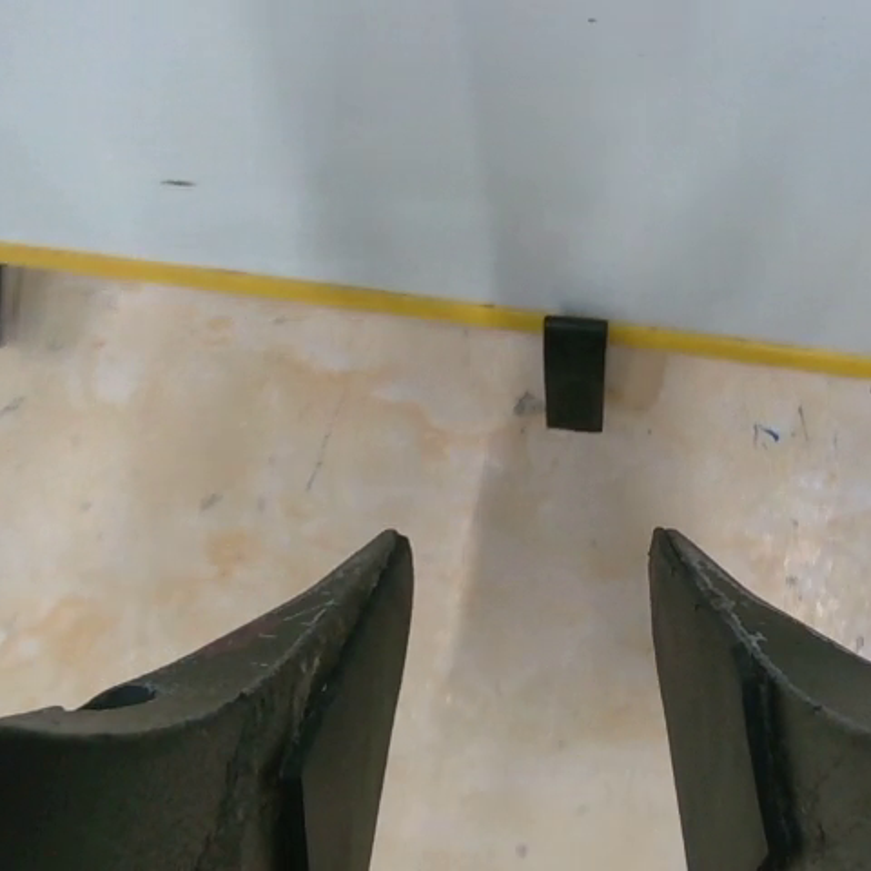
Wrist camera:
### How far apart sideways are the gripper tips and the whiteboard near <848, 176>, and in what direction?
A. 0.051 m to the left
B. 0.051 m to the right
B.

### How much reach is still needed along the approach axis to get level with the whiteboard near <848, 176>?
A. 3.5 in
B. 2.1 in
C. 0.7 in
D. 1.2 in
D.

